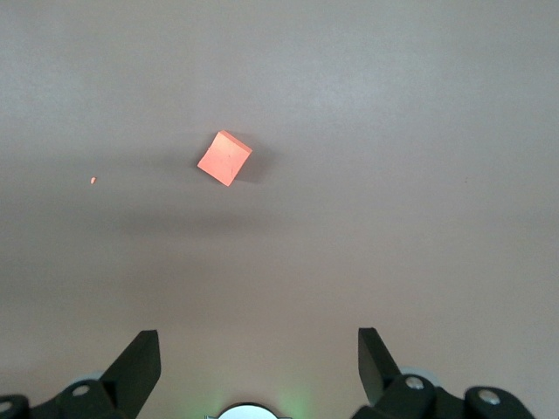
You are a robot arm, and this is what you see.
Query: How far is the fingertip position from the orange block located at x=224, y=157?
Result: 39.6 centimetres
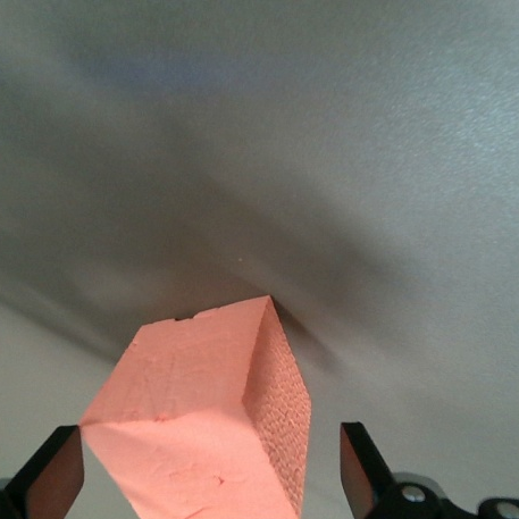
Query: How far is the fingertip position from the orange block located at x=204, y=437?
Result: 3.1 centimetres
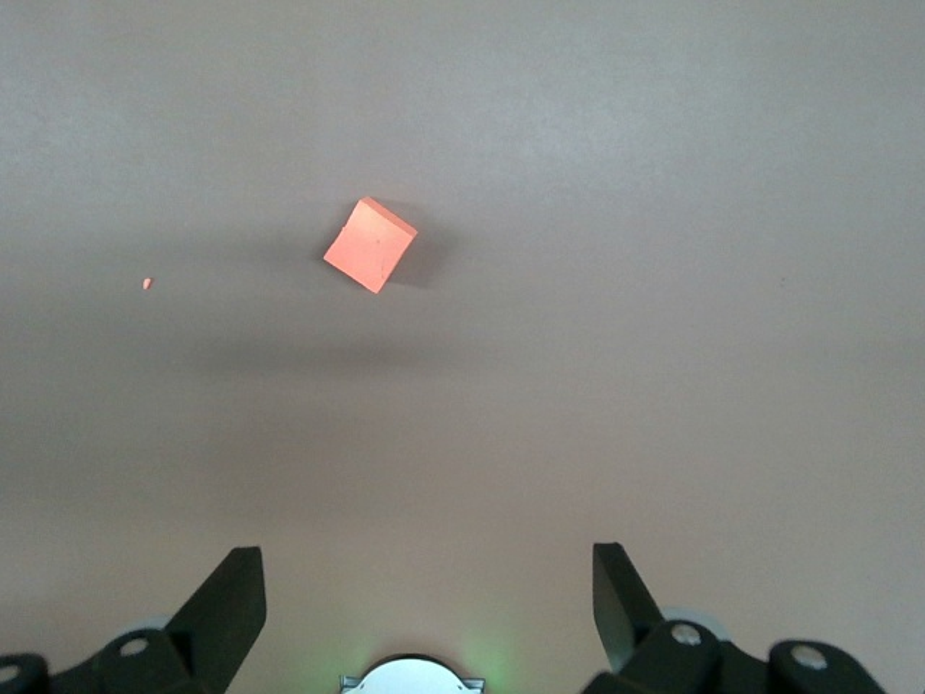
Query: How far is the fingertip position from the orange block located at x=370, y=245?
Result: 38.4 centimetres
